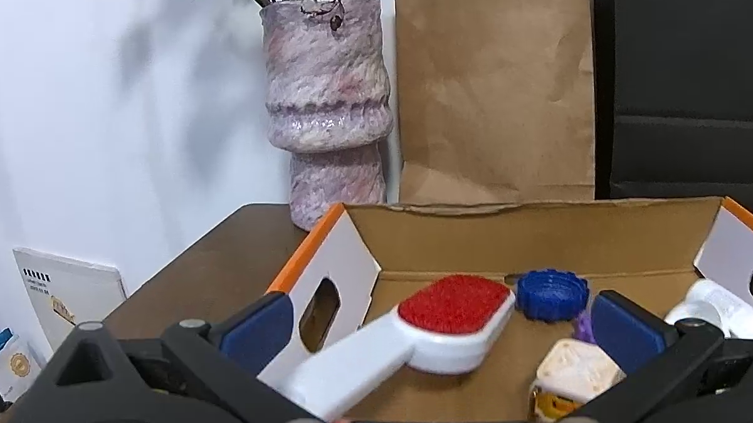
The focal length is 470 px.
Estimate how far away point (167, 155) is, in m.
0.608
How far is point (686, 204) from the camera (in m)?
0.350
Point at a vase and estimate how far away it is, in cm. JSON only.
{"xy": [328, 82], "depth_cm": 41.7}
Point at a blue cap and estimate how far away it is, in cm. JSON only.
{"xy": [545, 294], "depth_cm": 32.0}
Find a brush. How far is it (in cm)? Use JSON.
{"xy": [444, 328], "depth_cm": 22.3}
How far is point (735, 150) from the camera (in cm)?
39.4
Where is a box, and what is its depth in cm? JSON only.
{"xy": [646, 249], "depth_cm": 36.6}
